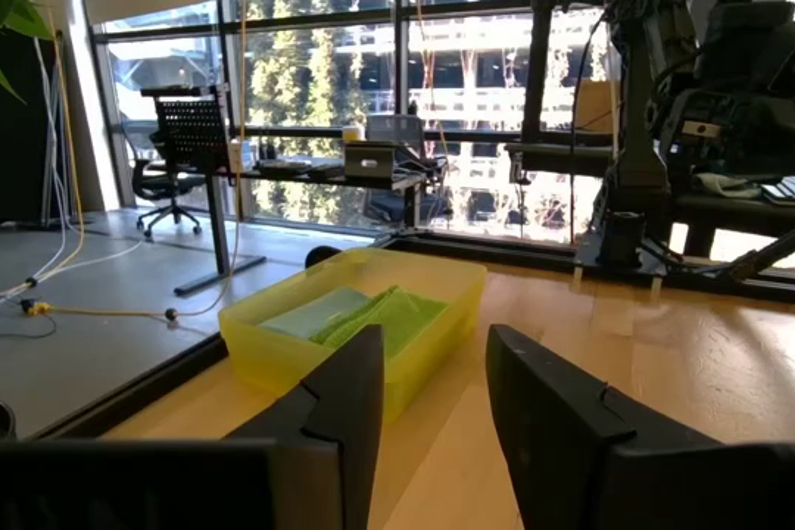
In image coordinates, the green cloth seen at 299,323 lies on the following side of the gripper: left.
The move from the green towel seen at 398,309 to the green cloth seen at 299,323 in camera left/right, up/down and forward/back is 10.3 cm to the left, 1.3 cm down and 0.8 cm back.
